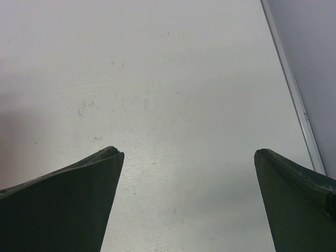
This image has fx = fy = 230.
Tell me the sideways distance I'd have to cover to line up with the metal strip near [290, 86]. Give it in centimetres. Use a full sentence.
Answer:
Laterally, the metal strip near [290, 86] lies away from the gripper tips by 16.7 centimetres right.
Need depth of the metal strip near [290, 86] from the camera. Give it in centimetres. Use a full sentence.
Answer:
The distance from the camera to the metal strip near [290, 86] comes out to 38.4 centimetres.
